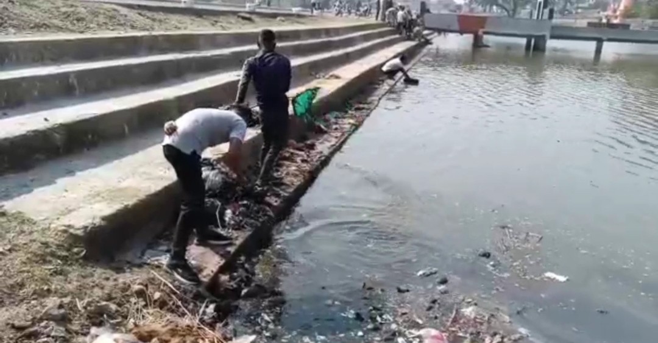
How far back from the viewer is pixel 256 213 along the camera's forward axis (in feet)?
23.0

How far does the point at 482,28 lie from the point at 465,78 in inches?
942

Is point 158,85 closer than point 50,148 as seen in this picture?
No

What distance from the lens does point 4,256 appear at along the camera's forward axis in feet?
14.2

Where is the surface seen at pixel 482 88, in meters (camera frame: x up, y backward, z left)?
(2.83, -21.56, -5.26)

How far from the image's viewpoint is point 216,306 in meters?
5.04

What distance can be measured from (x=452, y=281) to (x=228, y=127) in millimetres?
2692

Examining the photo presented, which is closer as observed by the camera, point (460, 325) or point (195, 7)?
point (460, 325)

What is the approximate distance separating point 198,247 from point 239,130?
1238 millimetres

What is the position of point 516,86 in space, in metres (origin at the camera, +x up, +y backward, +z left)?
(3.07, -22.88, -6.79)

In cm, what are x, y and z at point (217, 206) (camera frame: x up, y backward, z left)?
(-36, -643, 114)

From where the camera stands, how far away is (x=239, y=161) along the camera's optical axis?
757 centimetres

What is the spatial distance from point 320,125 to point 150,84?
3.28 meters

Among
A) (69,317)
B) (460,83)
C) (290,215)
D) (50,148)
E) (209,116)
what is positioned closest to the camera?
(69,317)

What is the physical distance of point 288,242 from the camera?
695 cm

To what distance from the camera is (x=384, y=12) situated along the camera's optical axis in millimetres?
43125

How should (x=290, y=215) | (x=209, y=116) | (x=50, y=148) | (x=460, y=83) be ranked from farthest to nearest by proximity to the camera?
(x=460, y=83)
(x=290, y=215)
(x=50, y=148)
(x=209, y=116)

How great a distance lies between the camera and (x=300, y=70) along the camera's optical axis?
15492 millimetres

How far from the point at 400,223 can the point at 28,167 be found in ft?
13.8

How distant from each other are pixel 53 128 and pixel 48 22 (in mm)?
5192

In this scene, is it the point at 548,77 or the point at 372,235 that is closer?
the point at 372,235

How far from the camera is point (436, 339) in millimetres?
4953

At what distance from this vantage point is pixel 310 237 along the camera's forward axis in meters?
7.18
